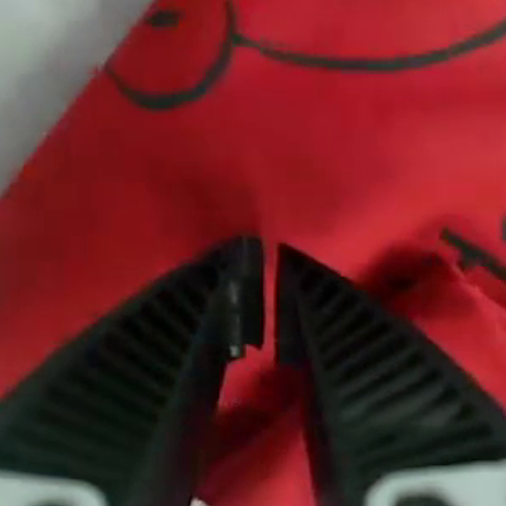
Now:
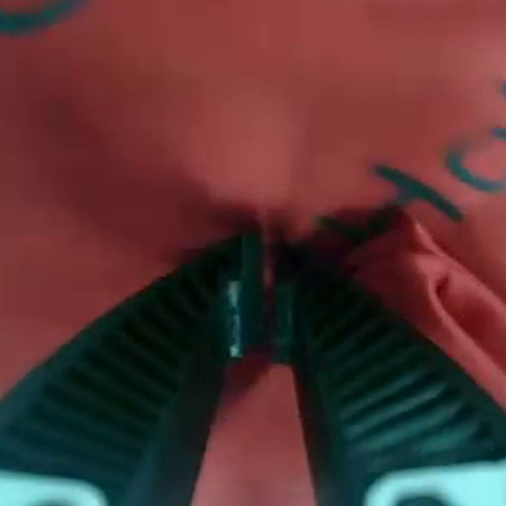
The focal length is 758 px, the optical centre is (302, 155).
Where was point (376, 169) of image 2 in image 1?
[432, 232]
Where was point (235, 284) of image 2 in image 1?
on the gripper
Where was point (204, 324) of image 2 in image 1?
on the gripper
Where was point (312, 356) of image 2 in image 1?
on the gripper
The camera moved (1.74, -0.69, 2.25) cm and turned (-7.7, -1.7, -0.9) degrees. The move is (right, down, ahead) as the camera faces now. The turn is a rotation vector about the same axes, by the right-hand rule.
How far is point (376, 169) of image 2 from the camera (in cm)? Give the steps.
In image 1: (432, 232)
Lens distortion: small
Without the rotation = (432, 232) rotated by (7.7, 1.7, 0.9) degrees = (454, 132)
Shift in x = 454 - 376 = 78 px
Pixels from centre = 454 - 302 = 152 px
Depth = (focal length * move right - pixels from centre * move ahead) / shift = (758 * 1.74 - 152 * 2.25) / 78 = (1318.92 - 342) / 78 = 976.92 / 78 = 12.5 cm
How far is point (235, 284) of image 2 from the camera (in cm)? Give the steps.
In image 1: it moves with the camera, so can't triangulate
Depth ≈ 11.9 cm
